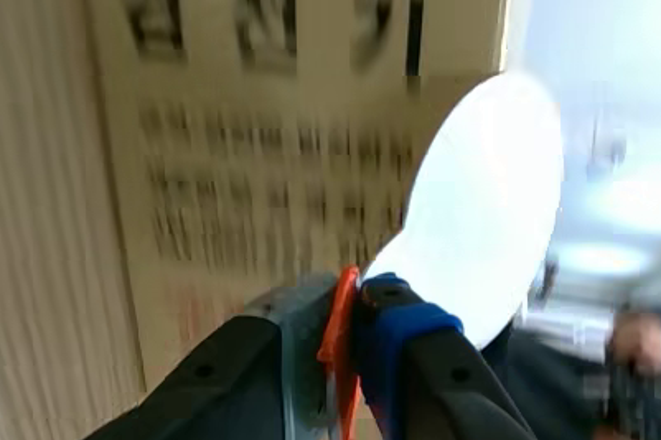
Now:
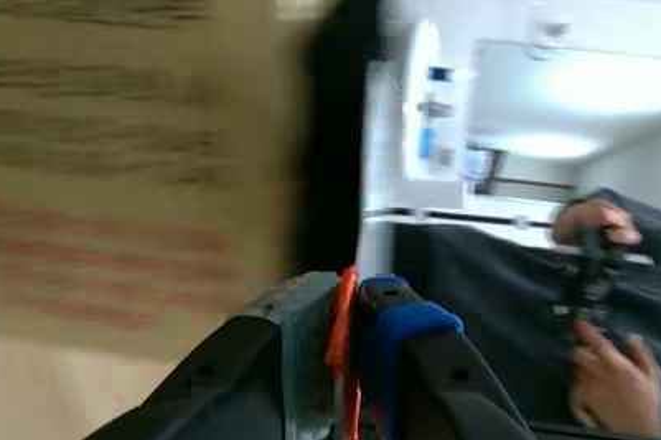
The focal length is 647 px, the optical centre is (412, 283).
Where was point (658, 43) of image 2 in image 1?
out of view
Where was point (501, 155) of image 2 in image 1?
[554, 270]
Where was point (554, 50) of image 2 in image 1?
[615, 167]
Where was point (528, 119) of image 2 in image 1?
[584, 234]
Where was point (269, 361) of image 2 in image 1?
on the gripper
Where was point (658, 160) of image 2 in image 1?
out of view
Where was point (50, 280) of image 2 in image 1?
hidden
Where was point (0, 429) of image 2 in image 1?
out of view
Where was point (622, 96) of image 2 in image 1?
out of view
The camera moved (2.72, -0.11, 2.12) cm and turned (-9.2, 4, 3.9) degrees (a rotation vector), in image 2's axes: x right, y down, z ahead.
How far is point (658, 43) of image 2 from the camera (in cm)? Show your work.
Match in image 1: out of view, so can't triangulate
Depth by eye ≈ 250.7 cm
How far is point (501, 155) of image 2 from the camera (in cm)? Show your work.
Match in image 1: (554, 270)
Lens distortion: small
With the camera's turn undone = (554, 270) rotated by (9.2, -4, -3.9) degrees = (505, 157)
Disparity in x = 505 − 501 = 4 px, too small to triangulate
Depth by eye ≈ 310.1 cm
